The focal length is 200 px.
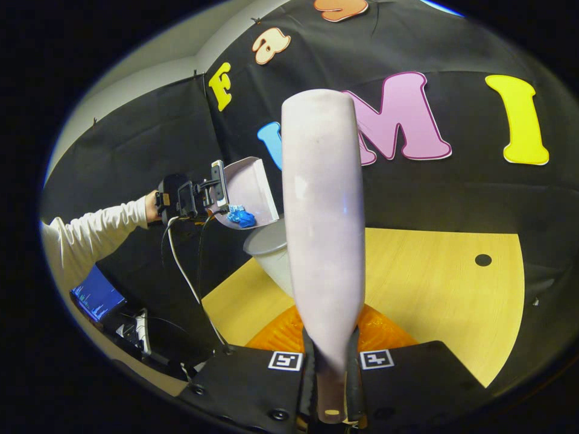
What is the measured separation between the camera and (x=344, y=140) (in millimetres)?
81

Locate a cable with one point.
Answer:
(179,265)

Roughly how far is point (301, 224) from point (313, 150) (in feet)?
0.13

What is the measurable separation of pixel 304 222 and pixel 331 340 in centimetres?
7.3

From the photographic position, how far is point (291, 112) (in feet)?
0.29

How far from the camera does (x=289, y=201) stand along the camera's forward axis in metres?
0.09

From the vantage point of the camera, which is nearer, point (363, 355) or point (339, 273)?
point (363, 355)

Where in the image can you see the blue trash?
(240,215)

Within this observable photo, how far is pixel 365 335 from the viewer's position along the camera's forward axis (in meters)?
0.08

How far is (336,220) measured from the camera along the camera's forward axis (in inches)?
3.26

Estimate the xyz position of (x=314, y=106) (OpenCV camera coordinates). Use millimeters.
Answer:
(9, -62, 81)

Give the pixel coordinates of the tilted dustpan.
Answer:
[249,187]

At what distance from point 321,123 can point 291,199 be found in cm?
4.4

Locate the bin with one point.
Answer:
(273, 253)

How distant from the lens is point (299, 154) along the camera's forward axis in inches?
3.36

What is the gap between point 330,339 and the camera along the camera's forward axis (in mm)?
82

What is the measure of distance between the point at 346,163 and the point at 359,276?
2.45 inches

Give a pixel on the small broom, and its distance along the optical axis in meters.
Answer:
[325,229], 0.084 meters

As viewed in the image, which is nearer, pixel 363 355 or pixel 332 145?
pixel 363 355

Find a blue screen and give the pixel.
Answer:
(96, 293)

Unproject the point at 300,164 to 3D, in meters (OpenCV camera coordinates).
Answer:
(0.004, -0.027, 0.085)

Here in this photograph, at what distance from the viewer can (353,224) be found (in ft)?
0.28
